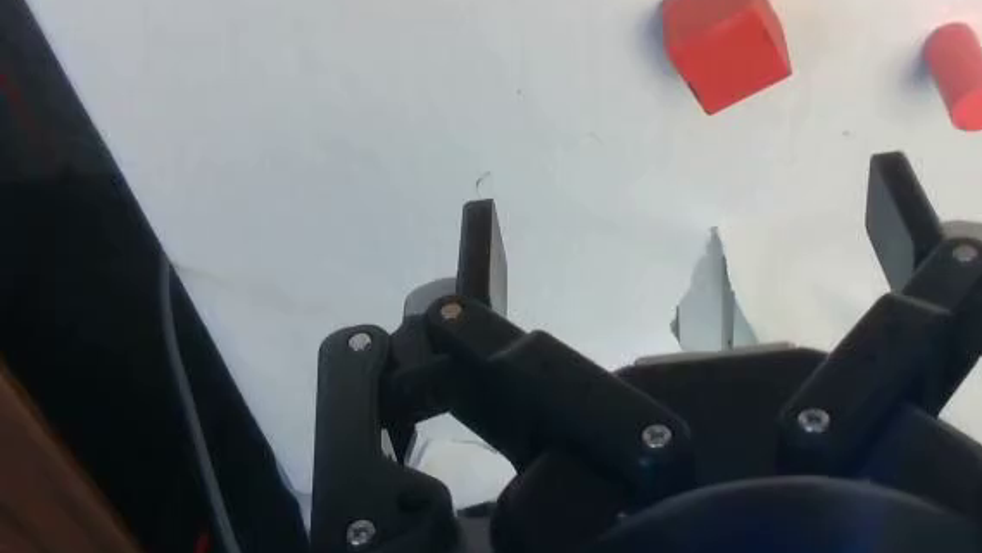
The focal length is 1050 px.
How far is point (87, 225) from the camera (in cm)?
150.8
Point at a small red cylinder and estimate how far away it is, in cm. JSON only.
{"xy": [975, 99], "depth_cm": 54.3}
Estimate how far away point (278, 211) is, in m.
0.685
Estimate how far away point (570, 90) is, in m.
0.611
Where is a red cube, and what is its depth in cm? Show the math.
Pixel: (722, 30)
Endpoints: (673, 61), (773, 11)
Apparent size = √((773 - 673)² + (61 - 11)²) = 112 px
Actual size ≈ 5.8 cm
Depth = focal length · actual size / apparent size = 1050 · 5.8 / 112 = 54.4 cm
